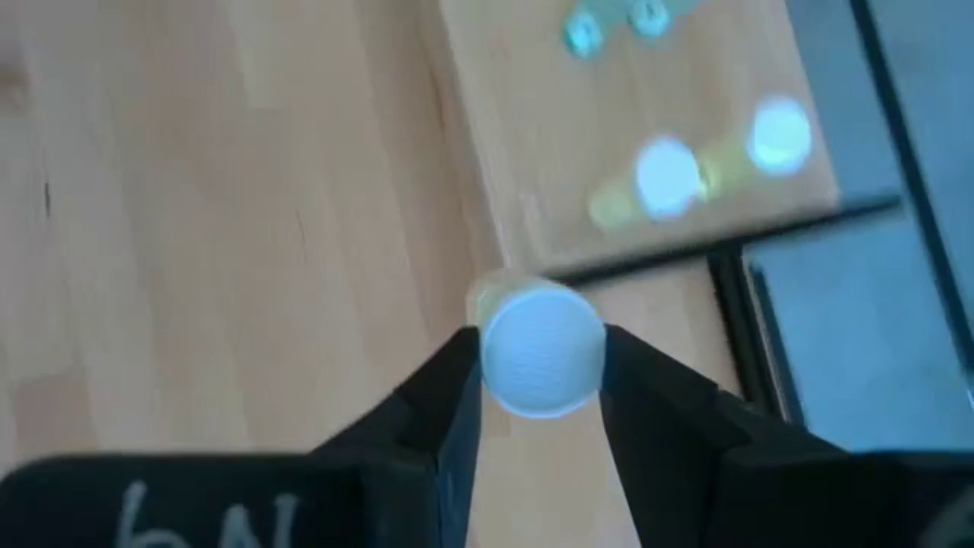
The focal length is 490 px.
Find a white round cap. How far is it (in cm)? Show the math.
Position in the image: (542, 335)
Edge pixels: (543, 286), (543, 417)
Span in the image = 417 - 286 = 131 px
Actual span ≈ 2.6 cm
Distance from the camera = focal length × actual span / span in the image = 490 × 2.6 / 131 = 9.7 cm
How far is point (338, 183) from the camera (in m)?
0.38
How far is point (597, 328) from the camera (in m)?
0.10
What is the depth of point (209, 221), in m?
0.36
